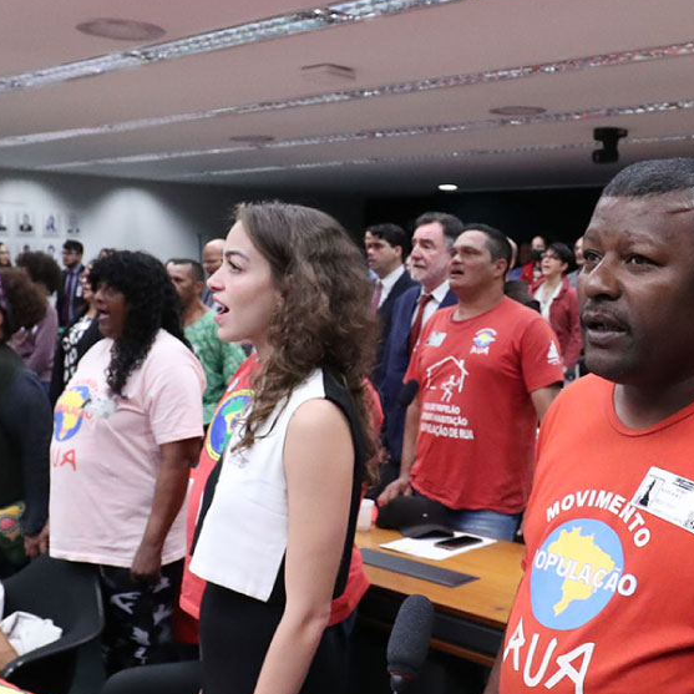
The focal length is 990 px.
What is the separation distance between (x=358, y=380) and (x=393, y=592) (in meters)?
1.09

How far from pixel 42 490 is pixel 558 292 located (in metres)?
5.53

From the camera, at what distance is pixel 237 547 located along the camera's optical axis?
5.63ft

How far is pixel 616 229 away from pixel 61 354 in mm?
5246

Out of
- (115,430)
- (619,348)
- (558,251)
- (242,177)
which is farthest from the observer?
(242,177)

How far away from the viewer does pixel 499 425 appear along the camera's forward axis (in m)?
3.41

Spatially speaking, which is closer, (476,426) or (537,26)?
(476,426)

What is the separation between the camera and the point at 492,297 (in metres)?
3.58

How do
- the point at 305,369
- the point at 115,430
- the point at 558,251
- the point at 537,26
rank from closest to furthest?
the point at 305,369 < the point at 115,430 < the point at 537,26 < the point at 558,251

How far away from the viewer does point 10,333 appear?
3325mm

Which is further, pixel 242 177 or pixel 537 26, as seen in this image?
pixel 242 177

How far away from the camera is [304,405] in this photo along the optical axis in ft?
5.55

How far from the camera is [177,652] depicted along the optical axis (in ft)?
9.61

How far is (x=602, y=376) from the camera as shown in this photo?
1211 mm

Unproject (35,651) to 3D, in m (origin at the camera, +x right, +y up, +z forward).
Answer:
(-0.76, -0.74, 2.40)

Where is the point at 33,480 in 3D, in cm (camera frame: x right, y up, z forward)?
(-99, -42, 315)

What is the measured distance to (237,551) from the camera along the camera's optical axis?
1714mm

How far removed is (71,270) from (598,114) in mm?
5572

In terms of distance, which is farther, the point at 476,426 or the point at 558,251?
the point at 558,251

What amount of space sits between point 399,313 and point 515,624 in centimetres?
410

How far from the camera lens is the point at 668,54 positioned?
19.3 ft

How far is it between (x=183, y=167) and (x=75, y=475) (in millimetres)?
10894

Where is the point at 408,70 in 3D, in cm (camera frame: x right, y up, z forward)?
(40, 180, 658)
